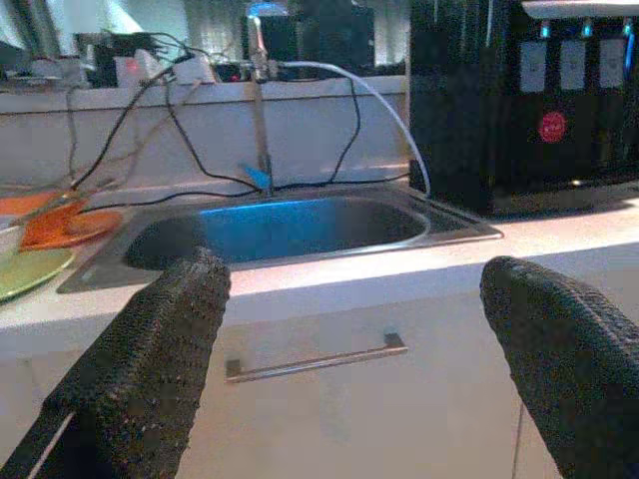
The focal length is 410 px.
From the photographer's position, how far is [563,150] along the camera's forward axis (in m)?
0.622

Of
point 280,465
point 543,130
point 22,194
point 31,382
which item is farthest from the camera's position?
point 22,194

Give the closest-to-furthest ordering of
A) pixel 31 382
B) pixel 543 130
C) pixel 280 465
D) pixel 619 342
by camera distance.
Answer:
pixel 619 342 < pixel 31 382 < pixel 280 465 < pixel 543 130

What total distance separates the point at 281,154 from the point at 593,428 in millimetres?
855

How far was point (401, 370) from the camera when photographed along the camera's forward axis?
471 millimetres

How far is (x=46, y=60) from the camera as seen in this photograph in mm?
804

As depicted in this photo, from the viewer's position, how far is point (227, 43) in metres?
0.920

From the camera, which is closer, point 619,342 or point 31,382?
point 619,342

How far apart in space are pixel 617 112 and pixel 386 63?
47.2cm

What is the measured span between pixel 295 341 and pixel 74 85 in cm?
67.2

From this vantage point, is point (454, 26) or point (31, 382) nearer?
point (31, 382)

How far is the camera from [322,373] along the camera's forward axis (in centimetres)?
44.7

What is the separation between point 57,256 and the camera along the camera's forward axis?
51.6 centimetres

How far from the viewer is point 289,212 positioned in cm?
76.8

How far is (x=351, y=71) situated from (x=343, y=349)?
0.671 metres

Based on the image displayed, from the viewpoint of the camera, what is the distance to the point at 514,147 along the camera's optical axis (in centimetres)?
59.8

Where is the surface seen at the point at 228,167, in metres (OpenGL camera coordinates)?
(-0.196, 0.152, -0.851)

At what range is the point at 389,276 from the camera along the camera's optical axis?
1.371 feet

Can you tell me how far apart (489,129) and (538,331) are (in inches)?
21.76

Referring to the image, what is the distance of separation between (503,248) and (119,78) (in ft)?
2.538

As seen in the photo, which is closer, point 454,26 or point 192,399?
point 192,399

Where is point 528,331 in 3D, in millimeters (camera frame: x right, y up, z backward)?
(41, -18, -80)

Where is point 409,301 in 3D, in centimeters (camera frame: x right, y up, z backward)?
(9.5, -6.7, -43.6)
